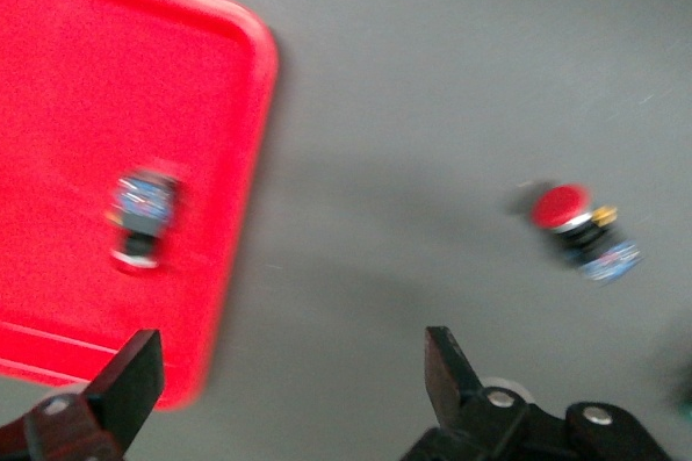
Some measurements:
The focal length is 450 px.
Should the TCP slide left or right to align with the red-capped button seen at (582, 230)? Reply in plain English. For the red-capped button seen at (582, 230), it's right.
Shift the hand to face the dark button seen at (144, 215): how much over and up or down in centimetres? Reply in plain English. Correction is 11.9 cm to the left and 2.8 cm up.
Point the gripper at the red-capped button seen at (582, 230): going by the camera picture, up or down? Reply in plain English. It has to go up to point at the red-capped button seen at (582, 230).
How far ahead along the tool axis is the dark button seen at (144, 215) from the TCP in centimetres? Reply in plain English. 16.1 cm in the pointing direction.
